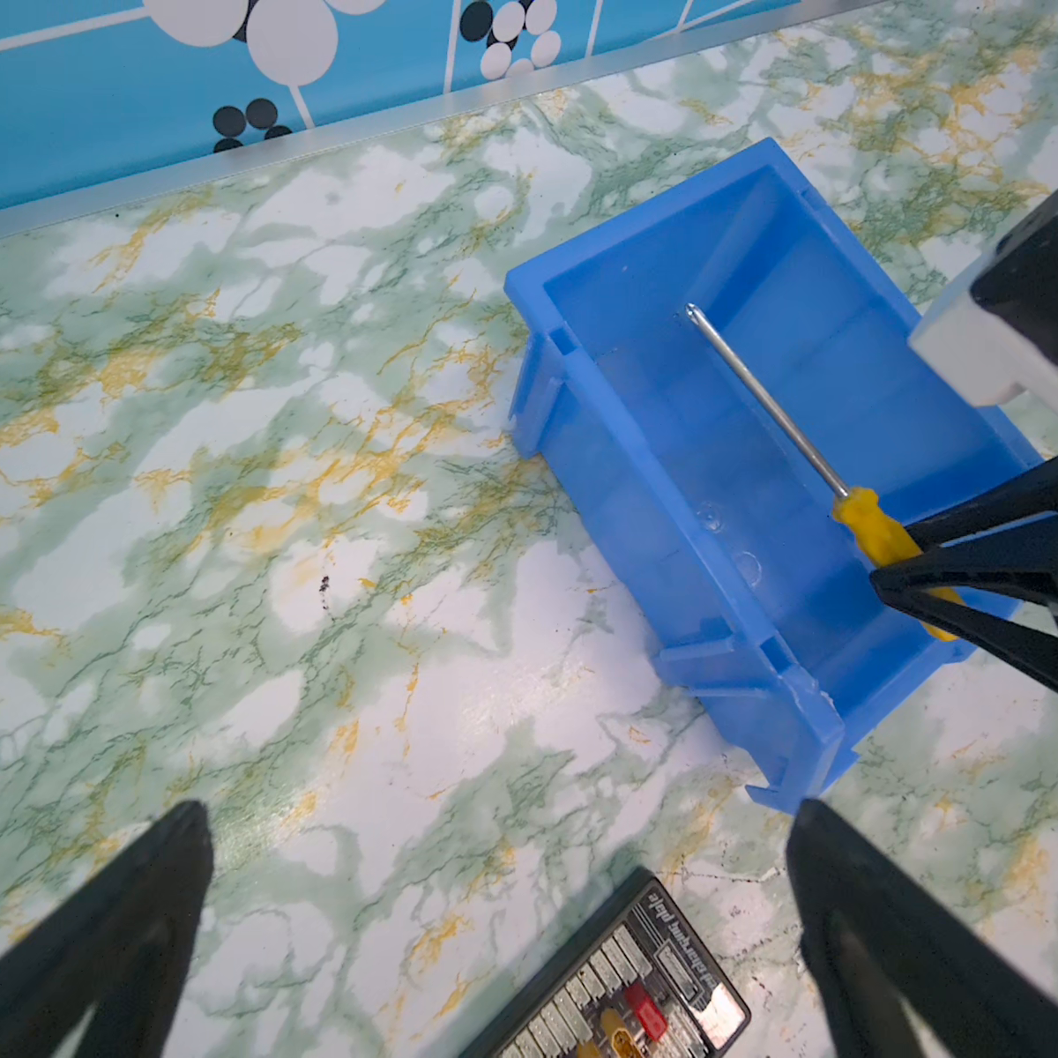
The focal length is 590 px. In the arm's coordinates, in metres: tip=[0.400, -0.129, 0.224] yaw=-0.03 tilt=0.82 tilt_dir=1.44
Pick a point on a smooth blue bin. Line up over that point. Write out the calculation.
Smooth blue bin: at (709, 575)
Spot straight below the gripper: (427, 771)
Offset right in the image ≈ 0.098 m
Offset up in the image ≈ 0.067 m
Image right, in the arm's axes = (cos(yaw), sin(yaw)) = (cos(-0.03), sin(-0.03)) = (1.000, -0.030)
Image up, in the arm's axes = (-sin(yaw), cos(yaw)) = (0.030, 1.000)
Move = offset right × image right + offset up × image up = 0.098 × (1.000, -0.030) + 0.067 × (0.030, 1.000) = (0.100, 0.064) m
Goal = tip + move = (0.400, -0.129) + (0.100, 0.064) = (0.500, -0.065) m
Length of the move = √(0.100² + 0.064²) = 0.119 m
Lined up before the move (within 0.02 m)? 0.119 ≥ 0.02, so no
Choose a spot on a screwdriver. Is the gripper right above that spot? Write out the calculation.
Screwdriver: at (885, 541)
Spot straight below the gripper: (427, 771)
Offset right in the image ≈ 0.170 m
Offset up in the image ≈ 0.080 m
Image right, in the arm's axes = (cos(yaw), sin(yaw)) = (cos(-0.03), sin(-0.03)) = (1.000, -0.030)
Image up, in the arm's axes = (-sin(yaw), cos(yaw)) = (0.030, 1.000)
Move = offset right × image right + offset up × image up = 0.170 × (1.000, -0.030) + 0.080 × (0.030, 1.000) = (0.172, 0.075) m
Goal = tip + move = (0.400, -0.129) + (0.172, 0.075) = (0.572, -0.054) m
Length of the move = √(0.172² + 0.075²) = 0.188 m
Lined up (within 0.02 m)? 0.188 ≥ 0.02, so no
